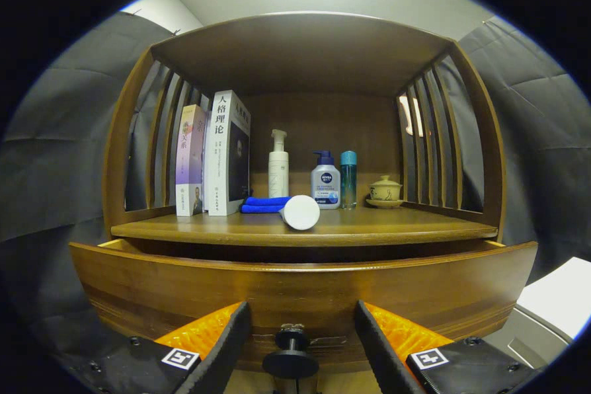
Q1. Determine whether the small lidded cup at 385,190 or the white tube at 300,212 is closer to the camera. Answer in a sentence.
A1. Of the white tube at 300,212 and the small lidded cup at 385,190, the one nearer the lens is the white tube.

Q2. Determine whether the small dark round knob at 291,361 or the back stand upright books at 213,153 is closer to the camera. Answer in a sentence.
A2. Of the back stand upright books at 213,153 and the small dark round knob at 291,361, the one nearer the lens is the small dark round knob.

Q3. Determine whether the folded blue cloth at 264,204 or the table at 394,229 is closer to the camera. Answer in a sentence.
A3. Of the table at 394,229 and the folded blue cloth at 264,204, the one nearer the lens is the table.

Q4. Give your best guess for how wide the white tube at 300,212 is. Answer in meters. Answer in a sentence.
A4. The width of the white tube at 300,212 is 0.038 meters.

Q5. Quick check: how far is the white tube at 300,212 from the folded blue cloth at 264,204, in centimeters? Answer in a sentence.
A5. From the white tube at 300,212 to the folded blue cloth at 264,204 it is 17.8 centimeters.

